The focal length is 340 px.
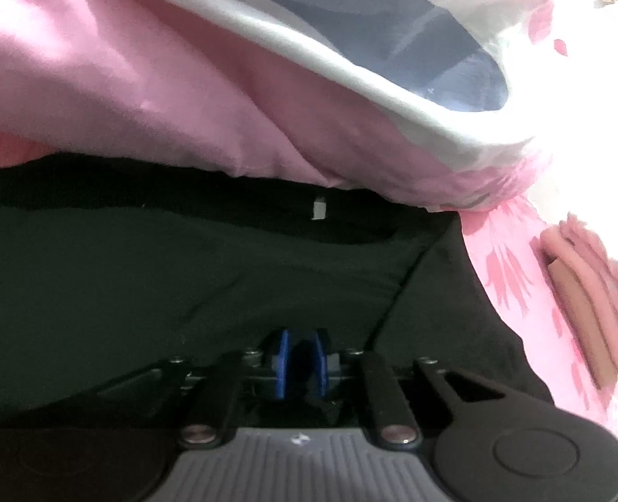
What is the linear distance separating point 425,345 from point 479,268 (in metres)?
0.161

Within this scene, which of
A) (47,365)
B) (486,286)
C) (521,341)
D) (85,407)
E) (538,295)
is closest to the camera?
(85,407)

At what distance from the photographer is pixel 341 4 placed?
136 millimetres

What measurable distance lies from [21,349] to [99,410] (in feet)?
0.263

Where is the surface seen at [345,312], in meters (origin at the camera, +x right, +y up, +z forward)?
(0.022, -0.036, 0.197)

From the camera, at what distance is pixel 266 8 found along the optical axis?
0.414 feet

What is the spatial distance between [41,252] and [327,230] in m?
0.176

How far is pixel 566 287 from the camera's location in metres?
0.471

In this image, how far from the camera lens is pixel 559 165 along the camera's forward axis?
1.248m

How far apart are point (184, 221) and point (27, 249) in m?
0.088

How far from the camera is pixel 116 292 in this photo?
0.137 m

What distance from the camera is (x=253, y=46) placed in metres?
0.138

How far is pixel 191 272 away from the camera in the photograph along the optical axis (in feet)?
0.535

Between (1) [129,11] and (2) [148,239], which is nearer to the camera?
(1) [129,11]

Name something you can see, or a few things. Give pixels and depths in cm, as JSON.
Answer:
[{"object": "small white tag", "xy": [319, 210], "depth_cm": 23.7}]

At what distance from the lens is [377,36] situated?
0.508 feet

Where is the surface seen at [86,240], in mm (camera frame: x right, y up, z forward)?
(-109, 6, 141)

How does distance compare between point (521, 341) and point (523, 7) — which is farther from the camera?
point (521, 341)
